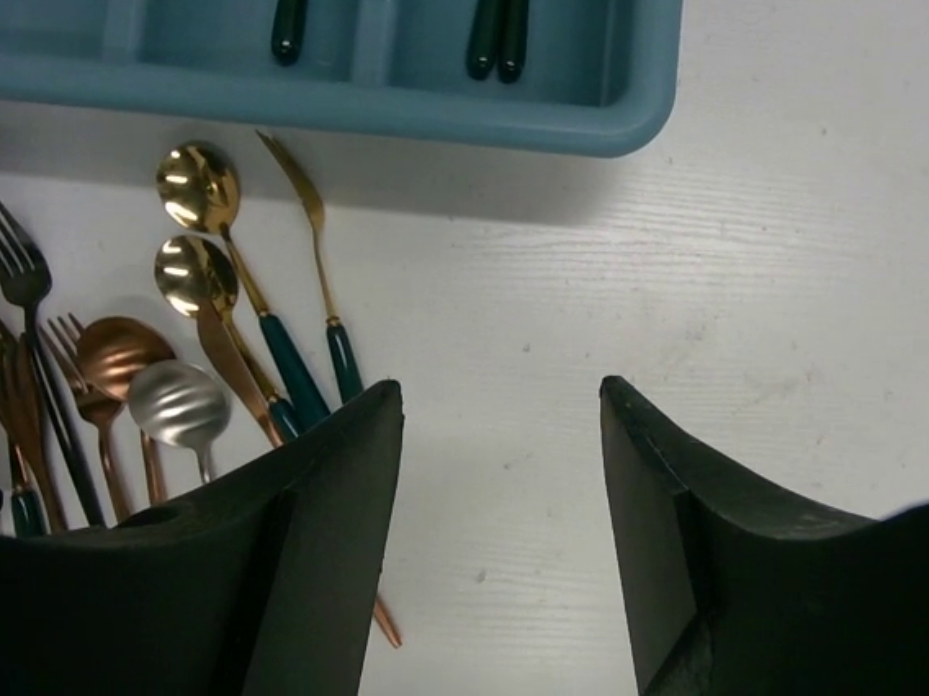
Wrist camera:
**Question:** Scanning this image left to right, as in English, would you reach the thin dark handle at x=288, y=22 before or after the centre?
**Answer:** before

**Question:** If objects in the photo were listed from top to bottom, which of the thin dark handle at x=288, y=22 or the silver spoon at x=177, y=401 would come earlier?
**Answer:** the thin dark handle

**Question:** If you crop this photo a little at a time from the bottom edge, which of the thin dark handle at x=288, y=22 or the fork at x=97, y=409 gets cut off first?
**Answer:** the fork

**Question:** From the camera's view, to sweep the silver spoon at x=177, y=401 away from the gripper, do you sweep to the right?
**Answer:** no

